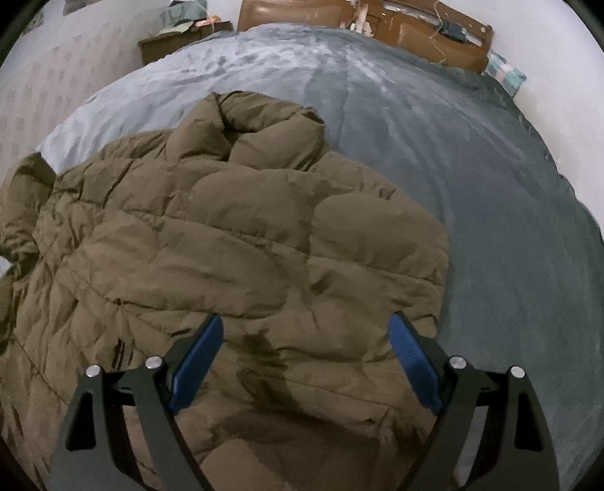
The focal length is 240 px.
I need to know which of pixel (x=153, y=84) and pixel (x=105, y=264) is farther from the camera.
Pixel (x=153, y=84)
i need the depth for pixel (x=246, y=428)
4.3 inches
Camera-to-pixel (x=412, y=332) range?
3.5 inches
Under 6 inches from the camera, pixel (x=347, y=183)? True or false?
False
